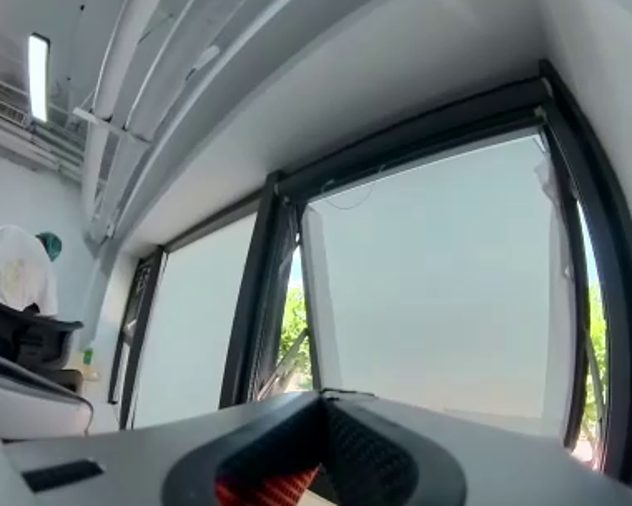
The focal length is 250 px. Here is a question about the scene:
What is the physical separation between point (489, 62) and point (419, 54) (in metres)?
0.165

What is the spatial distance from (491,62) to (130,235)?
252.1 centimetres

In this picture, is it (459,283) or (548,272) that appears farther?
(459,283)

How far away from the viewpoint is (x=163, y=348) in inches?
62.90

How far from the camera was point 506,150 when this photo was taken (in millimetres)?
515

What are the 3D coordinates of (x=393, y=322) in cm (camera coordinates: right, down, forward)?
(22.8, 20.3, 70.6)

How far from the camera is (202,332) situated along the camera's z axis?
1.277 m

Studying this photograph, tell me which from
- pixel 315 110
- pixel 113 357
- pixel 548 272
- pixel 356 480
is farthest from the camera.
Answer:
pixel 113 357

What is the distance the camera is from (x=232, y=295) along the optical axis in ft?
3.829

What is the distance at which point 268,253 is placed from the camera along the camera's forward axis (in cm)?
82.7

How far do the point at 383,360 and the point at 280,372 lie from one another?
1.111 ft

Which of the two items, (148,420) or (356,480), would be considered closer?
(356,480)

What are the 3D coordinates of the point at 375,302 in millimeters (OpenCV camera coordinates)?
(182, 150, 750)

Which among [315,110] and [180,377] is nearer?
[315,110]

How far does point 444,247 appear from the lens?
621 mm

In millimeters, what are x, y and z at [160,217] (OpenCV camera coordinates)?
(-983, -234, 1449)

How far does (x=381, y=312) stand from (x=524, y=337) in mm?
394

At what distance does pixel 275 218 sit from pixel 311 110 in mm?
375

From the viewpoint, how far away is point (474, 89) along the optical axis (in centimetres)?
50.2

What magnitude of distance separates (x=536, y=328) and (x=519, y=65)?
0.610 meters

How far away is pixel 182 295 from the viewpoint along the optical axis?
62.12 inches

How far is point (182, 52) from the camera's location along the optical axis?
0.683m

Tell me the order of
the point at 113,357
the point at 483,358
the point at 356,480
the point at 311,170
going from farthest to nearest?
the point at 113,357
the point at 311,170
the point at 483,358
the point at 356,480
